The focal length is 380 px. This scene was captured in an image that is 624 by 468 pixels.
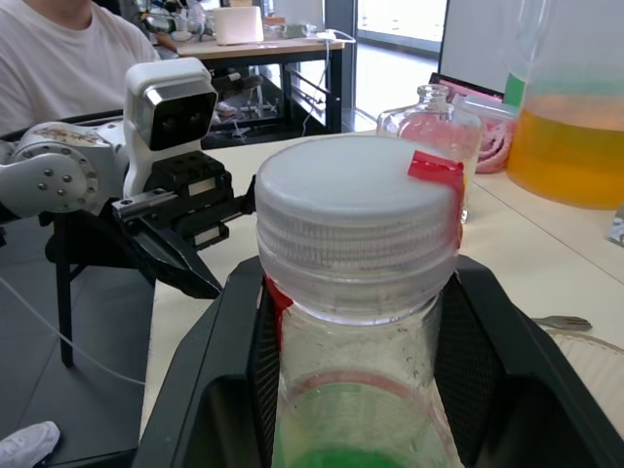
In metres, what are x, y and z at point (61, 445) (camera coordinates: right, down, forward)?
(-0.651, 0.557, 0.977)

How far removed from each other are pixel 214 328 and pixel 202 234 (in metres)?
0.189

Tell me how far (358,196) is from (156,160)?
0.203 meters

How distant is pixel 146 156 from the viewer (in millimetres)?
227

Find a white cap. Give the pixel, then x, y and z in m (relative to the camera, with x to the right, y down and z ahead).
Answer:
(356, 210), at (0.007, -0.003, 0.058)

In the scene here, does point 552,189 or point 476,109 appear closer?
point 552,189

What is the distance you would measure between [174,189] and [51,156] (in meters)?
0.095

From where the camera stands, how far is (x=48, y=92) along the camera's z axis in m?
0.826

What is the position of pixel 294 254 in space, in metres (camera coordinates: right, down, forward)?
(-0.003, 0.004, 0.063)

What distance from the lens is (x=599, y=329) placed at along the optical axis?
0.283 m

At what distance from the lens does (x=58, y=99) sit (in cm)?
83.7

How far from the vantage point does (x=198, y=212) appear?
0.783 ft

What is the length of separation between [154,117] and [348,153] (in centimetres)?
16.1

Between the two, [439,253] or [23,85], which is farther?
[23,85]

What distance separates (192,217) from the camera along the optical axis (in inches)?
9.24

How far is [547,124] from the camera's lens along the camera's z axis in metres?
0.446

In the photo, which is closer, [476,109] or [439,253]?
[439,253]

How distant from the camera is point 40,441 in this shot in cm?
93.4
